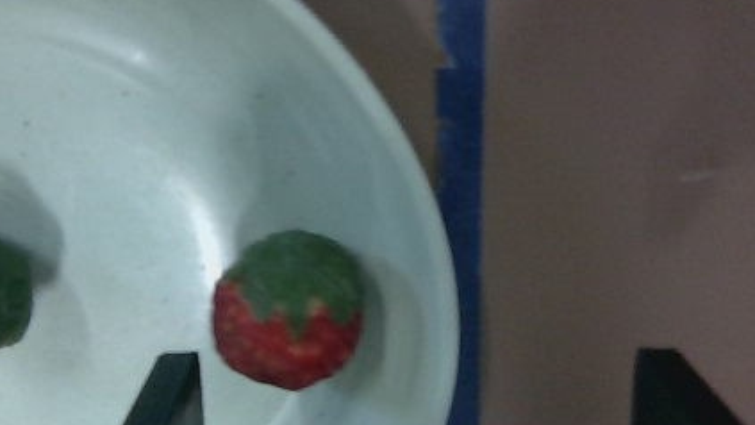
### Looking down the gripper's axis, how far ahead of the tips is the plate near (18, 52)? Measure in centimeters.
around 1.3 centimeters

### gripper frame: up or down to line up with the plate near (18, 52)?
up

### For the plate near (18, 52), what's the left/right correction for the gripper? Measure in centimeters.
7.7 centimeters to the left

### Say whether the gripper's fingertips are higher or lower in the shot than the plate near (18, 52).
lower

